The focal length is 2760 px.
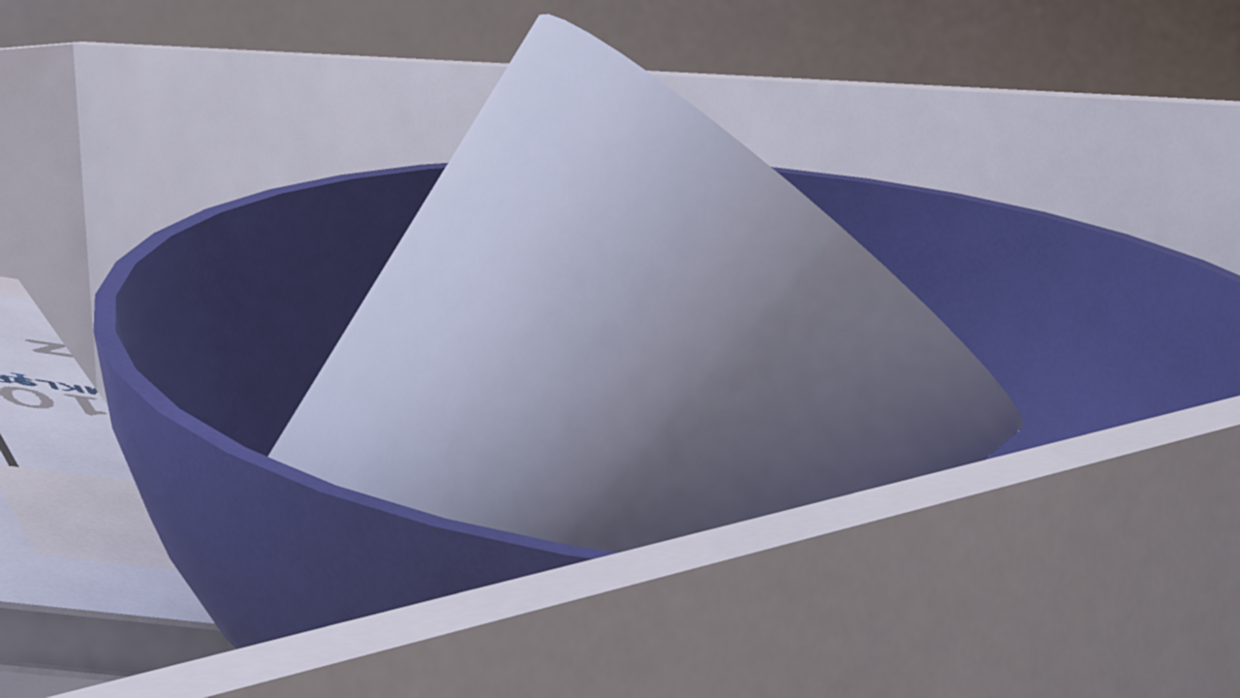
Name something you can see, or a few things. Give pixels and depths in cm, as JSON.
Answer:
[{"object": "cup", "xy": [631, 331], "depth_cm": 34.7}]

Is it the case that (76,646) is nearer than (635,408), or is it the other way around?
(635,408)

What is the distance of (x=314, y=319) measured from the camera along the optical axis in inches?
18.13

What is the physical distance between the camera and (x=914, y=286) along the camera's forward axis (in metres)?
0.489

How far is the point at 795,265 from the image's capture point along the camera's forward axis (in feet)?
1.131

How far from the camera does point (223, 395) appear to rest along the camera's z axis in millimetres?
437

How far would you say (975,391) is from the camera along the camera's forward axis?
359 millimetres

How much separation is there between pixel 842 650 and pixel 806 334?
142mm

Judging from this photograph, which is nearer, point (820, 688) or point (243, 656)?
point (243, 656)

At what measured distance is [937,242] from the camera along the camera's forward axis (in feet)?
1.598

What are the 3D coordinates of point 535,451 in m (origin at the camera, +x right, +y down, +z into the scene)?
(-0.011, 0.013, 0.350)

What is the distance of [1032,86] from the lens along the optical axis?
4143 mm

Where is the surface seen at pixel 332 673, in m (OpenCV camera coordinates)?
(-0.018, 0.021, 0.175)

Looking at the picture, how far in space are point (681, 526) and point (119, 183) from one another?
497mm

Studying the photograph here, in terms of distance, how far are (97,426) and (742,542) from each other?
32.3cm

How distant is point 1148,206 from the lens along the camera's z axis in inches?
20.96

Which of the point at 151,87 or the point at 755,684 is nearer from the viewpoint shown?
the point at 755,684

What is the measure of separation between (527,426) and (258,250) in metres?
0.114
